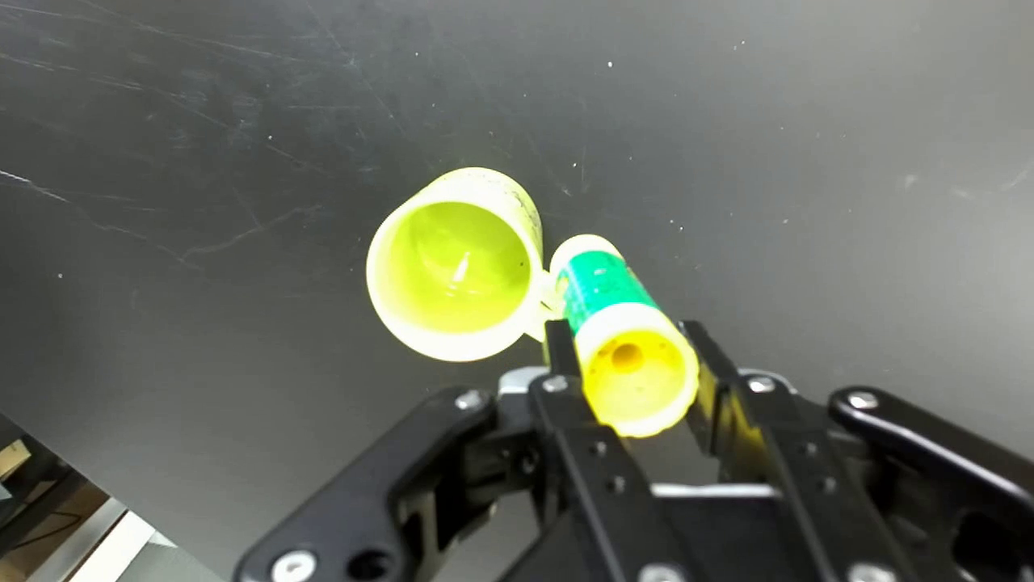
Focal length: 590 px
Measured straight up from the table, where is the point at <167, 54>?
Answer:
about 0.0 cm
